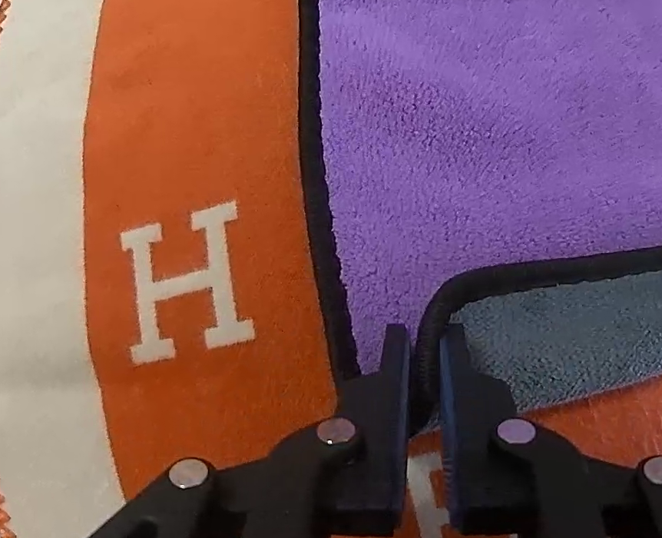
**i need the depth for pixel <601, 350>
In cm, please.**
12.2 centimetres

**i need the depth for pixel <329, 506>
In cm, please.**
6.8 centimetres

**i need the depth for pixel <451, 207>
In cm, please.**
14.3 centimetres

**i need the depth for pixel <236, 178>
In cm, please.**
15.6 centimetres

